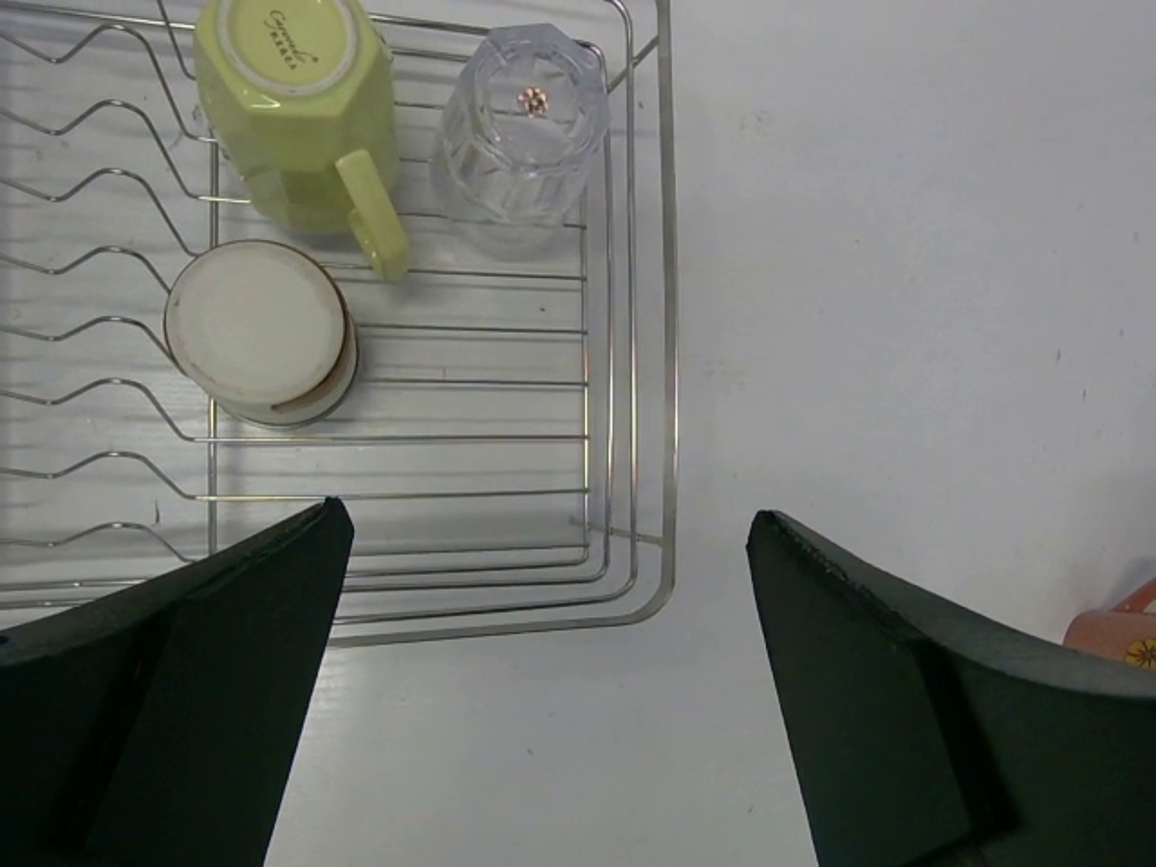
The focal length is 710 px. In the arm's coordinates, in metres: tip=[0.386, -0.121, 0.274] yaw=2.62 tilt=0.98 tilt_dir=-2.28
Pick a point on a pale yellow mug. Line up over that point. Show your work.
Pale yellow mug: at (298, 100)
Spot straight below the gripper: (445, 499)
Error right in the picture ≈ -0.068 m
Error up in the picture ≈ 0.147 m
Picture right, in the arm's axes = (cos(yaw), sin(yaw)) = (cos(2.62), sin(2.62)) = (-0.867, 0.498)
Picture up, in the arm's axes = (-sin(yaw), cos(yaw)) = (-0.498, -0.867)
Move = error right × picture right + error up × picture up = -0.068 × (-0.867, 0.498) + 0.147 × (-0.498, -0.867) = (-0.014, -0.161) m
Target = tip + move = (0.386, -0.121) + (-0.014, -0.161) = (0.372, -0.282) m
Length of the move = √((-0.014)² + (-0.161)²) = 0.162 m
Lined up before the move (within 0.02 m)? 0.162 ≥ 0.02, so no
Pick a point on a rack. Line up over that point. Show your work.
Rack: at (474, 528)
Spot straight below the gripper: (445, 499)
Error right in the picture ≈ 0.017 m
Error up in the picture ≈ -0.017 m
Picture right, in the arm's axes = (cos(yaw), sin(yaw)) = (cos(2.62), sin(2.62)) = (-0.867, 0.498)
Picture up, in the arm's axes = (-sin(yaw), cos(yaw)) = (-0.498, -0.867)
Move = error right × picture right + error up × picture up = 0.017 × (-0.867, 0.498) + (-0.017) × (-0.498, -0.867) = (-0.006, 0.023) m
Target = tip + move = (0.386, -0.121) + (-0.006, 0.023) = (0.380, -0.098) m
Length of the move = √((-0.006)² + 0.023²) = 0.024 m
Lined up before the move (within 0.02 m)? 0.024 ≥ 0.02, so no
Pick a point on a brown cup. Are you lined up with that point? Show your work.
Brown cup: at (259, 327)
Spot straight below the gripper: (445, 499)
Error right in the picture ≈ -0.083 m
Error up in the picture ≈ 0.068 m
Picture right, in the arm's axes = (cos(yaw), sin(yaw)) = (cos(2.62), sin(2.62)) = (-0.867, 0.498)
Picture up, in the arm's axes = (-sin(yaw), cos(yaw)) = (-0.498, -0.867)
Move = error right × picture right + error up × picture up = -0.083 × (-0.867, 0.498) + 0.068 × (-0.498, -0.867) = (0.038, -0.100) m
Target = tip + move = (0.386, -0.121) + (0.038, -0.100) = (0.424, -0.221) m
Length of the move = √(0.038² + (-0.100)²) = 0.107 m
Lined up (within 0.02 m)? 0.107 ≥ 0.02, so no
